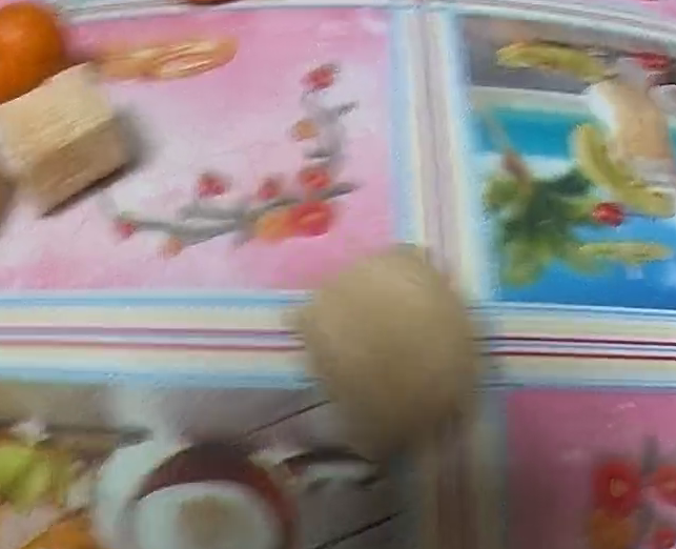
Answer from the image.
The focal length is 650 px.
Q: From this vantage point, how far off is the spot at x=596, y=351?
A: 133 millimetres, roughly.
Q: Camera distance of the spot at x=545, y=28?
A: Depth: 212 millimetres.
Q: What's the depth to the spot at x=18, y=455?
A: Depth: 120 millimetres.
Q: From the camera's point of view, is the spot at x=614, y=163 or the spot at x=508, y=364 farther away?
A: The spot at x=614, y=163, by depth.
Q: For my depth test, please say which of the spot at x=25, y=424 and the spot at x=586, y=202 is the farther object.
A: It's the spot at x=586, y=202.
Q: How far is the spot at x=18, y=455 from the spot at x=25, y=424?
A: Roughly 7 millimetres.
